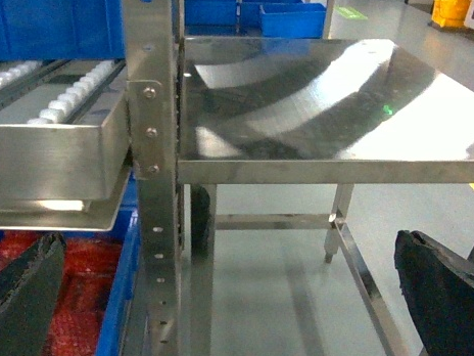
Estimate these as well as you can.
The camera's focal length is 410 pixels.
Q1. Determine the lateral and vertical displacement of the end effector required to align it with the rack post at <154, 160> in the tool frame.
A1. left: 0.058m, down: 0.180m

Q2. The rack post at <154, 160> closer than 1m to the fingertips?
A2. yep

